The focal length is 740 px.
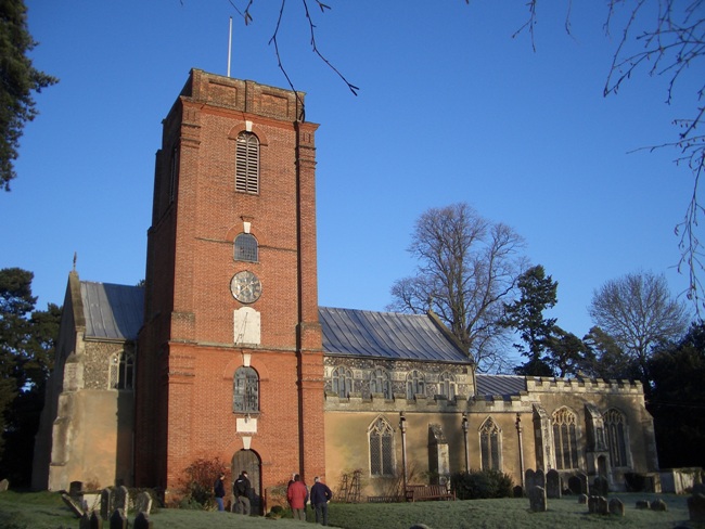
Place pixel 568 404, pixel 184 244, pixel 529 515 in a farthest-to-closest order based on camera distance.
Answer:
1. pixel 568 404
2. pixel 184 244
3. pixel 529 515

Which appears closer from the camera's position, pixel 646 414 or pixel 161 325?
pixel 161 325

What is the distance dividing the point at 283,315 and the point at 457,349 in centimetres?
1230

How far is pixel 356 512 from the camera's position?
23.3 m

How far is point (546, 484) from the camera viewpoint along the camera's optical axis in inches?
1061

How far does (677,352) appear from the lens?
40.2 meters

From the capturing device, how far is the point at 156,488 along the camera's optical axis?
2480 cm

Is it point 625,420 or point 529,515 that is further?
point 625,420

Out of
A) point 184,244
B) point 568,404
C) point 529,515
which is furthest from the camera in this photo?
point 568,404

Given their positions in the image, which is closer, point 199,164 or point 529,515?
point 529,515

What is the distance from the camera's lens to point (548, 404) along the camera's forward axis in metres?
34.7

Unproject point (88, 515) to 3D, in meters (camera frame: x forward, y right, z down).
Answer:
(15.23, -5.41, 5.14)

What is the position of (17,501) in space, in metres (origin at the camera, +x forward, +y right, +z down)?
(23.20, -10.44, 7.39)

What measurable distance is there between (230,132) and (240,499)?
13.9 metres

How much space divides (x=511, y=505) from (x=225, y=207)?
14.7 meters

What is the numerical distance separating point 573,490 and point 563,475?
18.0 ft

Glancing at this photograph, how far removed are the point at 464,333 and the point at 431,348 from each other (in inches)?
317

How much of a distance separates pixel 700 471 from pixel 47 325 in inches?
1492

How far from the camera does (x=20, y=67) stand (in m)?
18.3

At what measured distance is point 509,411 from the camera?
109ft

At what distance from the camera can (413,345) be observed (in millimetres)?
36500

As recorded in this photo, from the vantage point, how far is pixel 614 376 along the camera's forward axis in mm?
47438

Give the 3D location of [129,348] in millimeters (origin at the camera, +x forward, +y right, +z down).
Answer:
(29609, -8872, 3346)
